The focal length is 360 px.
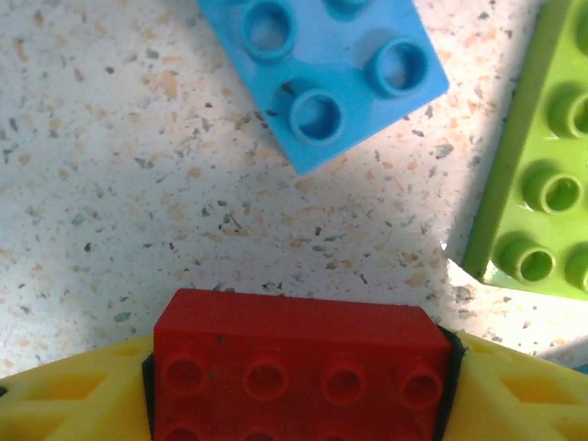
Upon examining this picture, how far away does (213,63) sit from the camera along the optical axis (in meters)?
0.08

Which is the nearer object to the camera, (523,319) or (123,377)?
(123,377)

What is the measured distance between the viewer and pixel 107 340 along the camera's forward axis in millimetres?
94

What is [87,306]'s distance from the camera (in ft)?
0.30

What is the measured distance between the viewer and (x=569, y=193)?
0.08 m

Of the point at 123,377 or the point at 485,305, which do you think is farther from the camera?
the point at 485,305

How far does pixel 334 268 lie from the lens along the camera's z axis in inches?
3.58

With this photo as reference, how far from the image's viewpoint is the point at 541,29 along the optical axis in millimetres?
76

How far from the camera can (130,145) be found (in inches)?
3.23

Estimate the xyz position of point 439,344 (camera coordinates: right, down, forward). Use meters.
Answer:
(0.032, 0.027, 0.077)

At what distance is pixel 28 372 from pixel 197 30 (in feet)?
0.25

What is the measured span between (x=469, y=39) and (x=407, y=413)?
8.3cm

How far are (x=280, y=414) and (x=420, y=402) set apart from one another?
0.096 feet

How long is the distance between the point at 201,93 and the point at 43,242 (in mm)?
53

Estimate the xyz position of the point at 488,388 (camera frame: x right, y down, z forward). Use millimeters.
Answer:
(34, 29, 61)

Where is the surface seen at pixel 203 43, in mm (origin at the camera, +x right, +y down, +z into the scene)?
(-20, -38, 77)

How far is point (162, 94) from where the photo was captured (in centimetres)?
8.0

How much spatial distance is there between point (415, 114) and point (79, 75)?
7.6 centimetres

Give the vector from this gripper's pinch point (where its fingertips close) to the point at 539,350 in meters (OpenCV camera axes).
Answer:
(0.068, 0.002, 0.006)

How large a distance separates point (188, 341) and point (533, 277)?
76 millimetres

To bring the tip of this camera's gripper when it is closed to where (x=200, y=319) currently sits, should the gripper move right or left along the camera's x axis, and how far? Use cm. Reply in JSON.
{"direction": "left", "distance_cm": 2.1}

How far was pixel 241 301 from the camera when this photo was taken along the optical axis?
0.09m

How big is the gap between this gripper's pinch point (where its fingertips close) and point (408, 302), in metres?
0.03
